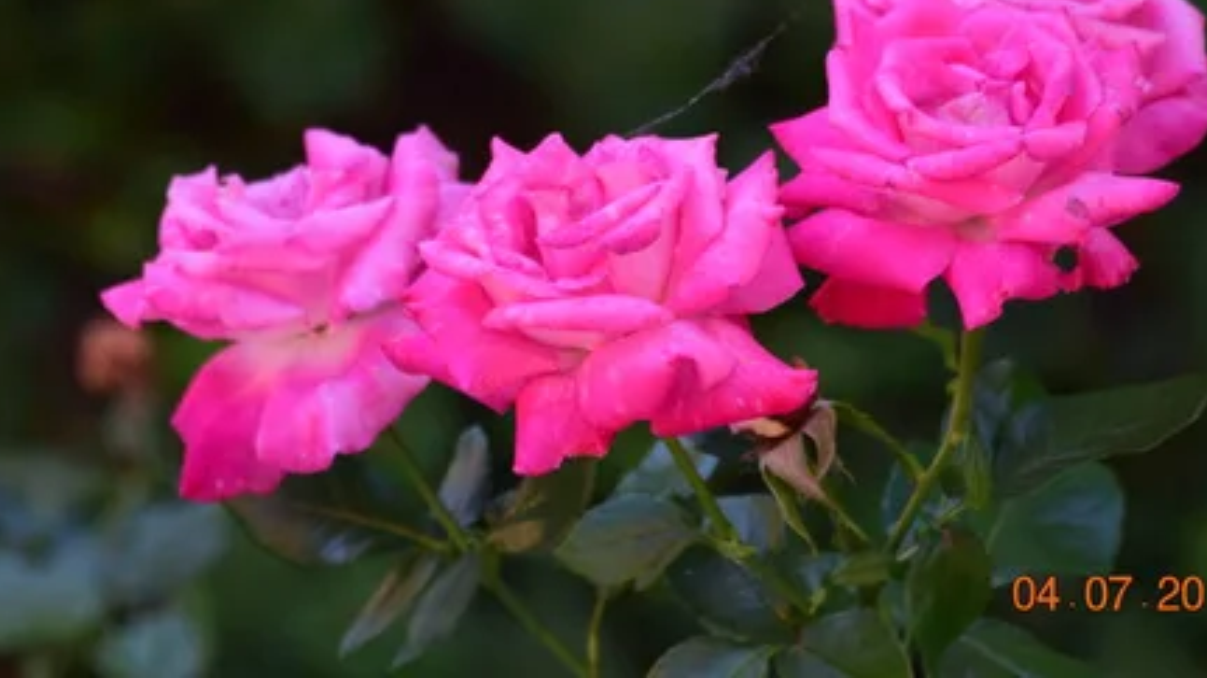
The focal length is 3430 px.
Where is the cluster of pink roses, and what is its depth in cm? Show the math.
Position in the image: (676, 242)
Edges: (197, 376), (1205, 65)
Apparent span = √((1205 − 197)² + (376 − 65)²) = 1055 px
Actual span ≈ 22.8 cm
Depth = focal length × actual span ÷ apparent span = 3430 × 22.8 ÷ 1055 = 74.1 cm
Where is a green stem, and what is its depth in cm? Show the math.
Position in the image: (950, 435)
Edges: (894, 553), (981, 331)
Apparent span = √((981 − 894)² + (553 − 331)²) = 238 px
Actual span ≈ 5.3 cm
Depth = focal length × actual span ÷ apparent span = 3430 × 5.3 ÷ 238 = 76.4 cm
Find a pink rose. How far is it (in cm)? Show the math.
Position in the image: (606, 292)
Edges: (387, 348), (796, 275)
Apparent span = √((796 − 387)² + (348 − 275)²) = 415 px
Actual span ≈ 8.7 cm
Depth = focal length × actual span ÷ apparent span = 3430 × 8.7 ÷ 415 = 71.9 cm
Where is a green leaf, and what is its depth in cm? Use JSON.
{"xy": [1107, 427], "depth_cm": 78.4}
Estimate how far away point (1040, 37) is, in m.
0.748
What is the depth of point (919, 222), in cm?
74.6
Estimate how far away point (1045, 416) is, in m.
0.801
